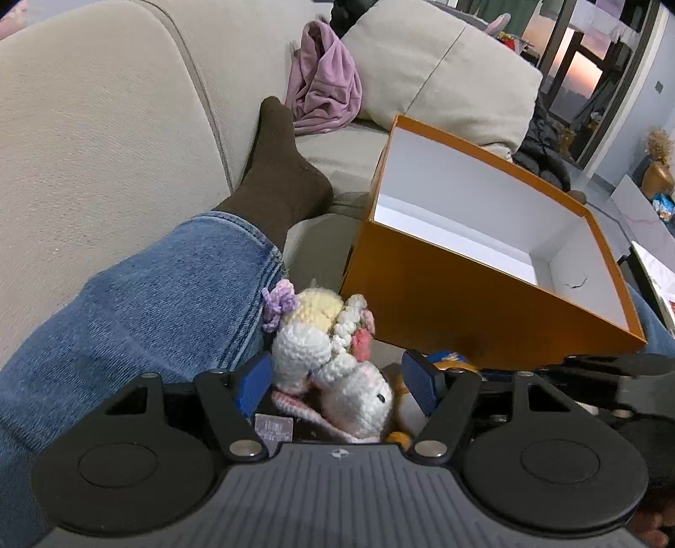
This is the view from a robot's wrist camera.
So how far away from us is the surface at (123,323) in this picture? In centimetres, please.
The surface at (123,323) sits about 12.6 cm away.

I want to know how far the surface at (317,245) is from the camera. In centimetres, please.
Somewhere near 34.2 cm.

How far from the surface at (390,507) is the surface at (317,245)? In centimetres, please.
approx 31.0 cm

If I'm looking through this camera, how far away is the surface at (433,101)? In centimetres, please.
Estimated at 48.0 cm.

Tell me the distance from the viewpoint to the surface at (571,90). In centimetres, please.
The depth is 243.5 cm.

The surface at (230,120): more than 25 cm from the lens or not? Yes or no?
yes

